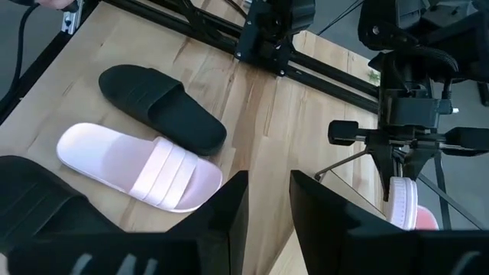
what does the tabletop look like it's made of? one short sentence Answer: The tabletop looks like it's made of wood.
Figure out the distance from the fingertips to the pink slide seen at 137,168. Answer: 0.323 m.
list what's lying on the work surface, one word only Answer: Slides
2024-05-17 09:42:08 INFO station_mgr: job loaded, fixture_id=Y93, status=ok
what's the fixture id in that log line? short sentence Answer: The fixture id is Y93.
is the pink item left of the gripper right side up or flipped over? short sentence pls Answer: It's right side up.
